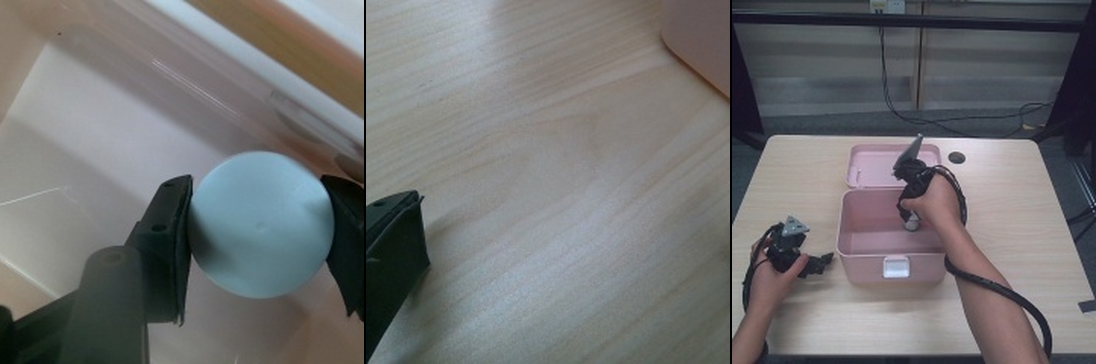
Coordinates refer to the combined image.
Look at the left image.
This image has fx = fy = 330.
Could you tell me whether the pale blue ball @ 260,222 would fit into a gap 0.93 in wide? no
